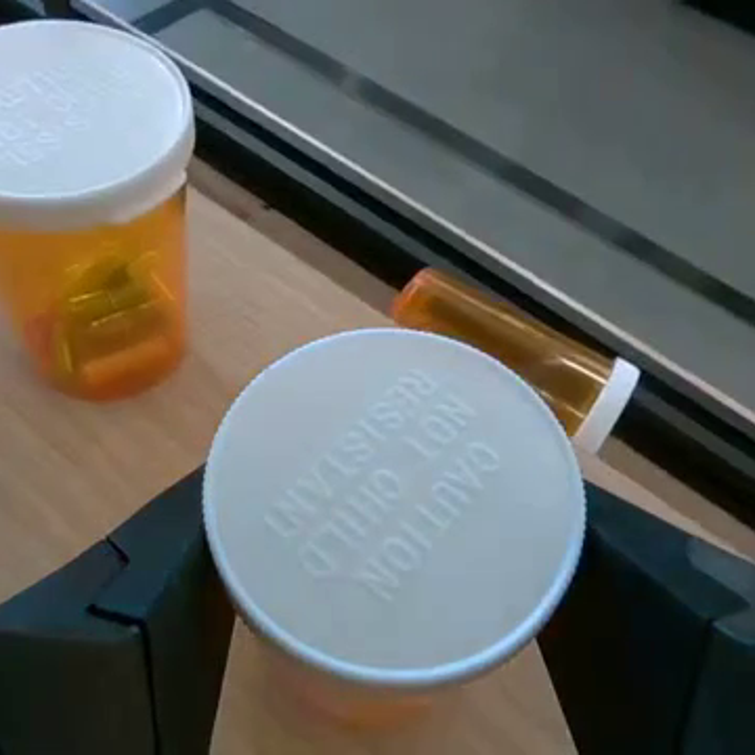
**What's the minimum gripper opening that fits around the white cap near x=395, y=504?**
roughly 0.043m

